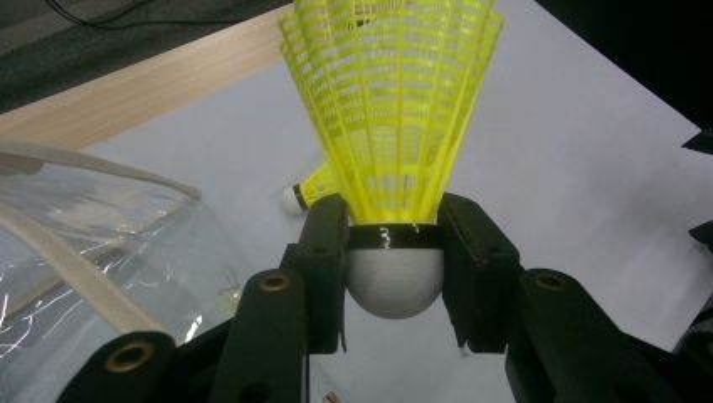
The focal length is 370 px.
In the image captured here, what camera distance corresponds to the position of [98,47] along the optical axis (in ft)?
4.044

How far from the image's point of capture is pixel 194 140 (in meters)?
0.373

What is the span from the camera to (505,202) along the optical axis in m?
0.394

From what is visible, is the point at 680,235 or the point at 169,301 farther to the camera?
the point at 680,235

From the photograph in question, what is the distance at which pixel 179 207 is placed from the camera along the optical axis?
33.9 cm

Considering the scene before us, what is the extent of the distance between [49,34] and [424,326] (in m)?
1.576

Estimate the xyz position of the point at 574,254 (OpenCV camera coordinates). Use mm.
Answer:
(227, 55, 379)

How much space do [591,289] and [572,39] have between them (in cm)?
36.5

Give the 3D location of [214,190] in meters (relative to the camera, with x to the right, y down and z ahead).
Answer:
(-0.139, -0.011, 0.354)

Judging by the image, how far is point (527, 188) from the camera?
0.406m

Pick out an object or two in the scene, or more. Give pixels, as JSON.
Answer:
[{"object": "clear bag", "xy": [101, 252]}, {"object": "yellow shuttlecock", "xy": [387, 108]}]

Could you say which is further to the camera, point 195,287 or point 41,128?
point 41,128

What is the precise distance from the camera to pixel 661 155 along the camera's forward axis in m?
0.451

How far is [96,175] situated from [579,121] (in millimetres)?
540

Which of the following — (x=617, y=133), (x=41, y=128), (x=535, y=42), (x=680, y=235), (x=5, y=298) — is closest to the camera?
(x=5, y=298)

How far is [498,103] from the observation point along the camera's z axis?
0.452 m

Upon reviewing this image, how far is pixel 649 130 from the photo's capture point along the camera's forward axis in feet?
1.529

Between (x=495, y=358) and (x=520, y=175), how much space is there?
0.201 m
